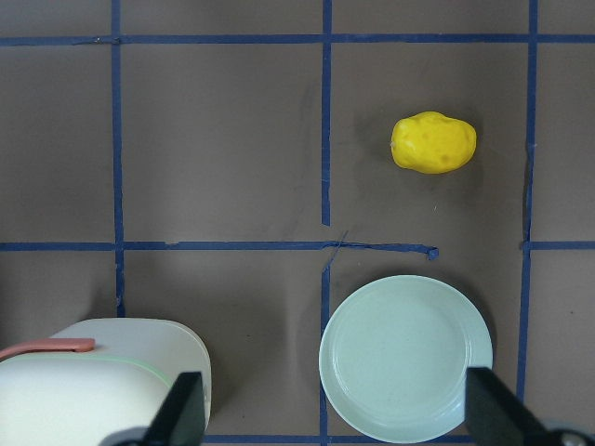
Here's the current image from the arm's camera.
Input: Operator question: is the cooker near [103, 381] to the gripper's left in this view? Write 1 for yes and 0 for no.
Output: 1
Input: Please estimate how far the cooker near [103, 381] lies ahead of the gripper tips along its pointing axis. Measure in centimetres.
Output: 18.3cm along the approach axis.
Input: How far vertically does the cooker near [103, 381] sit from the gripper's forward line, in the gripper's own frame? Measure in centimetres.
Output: That's 8.8cm down, gripper frame.
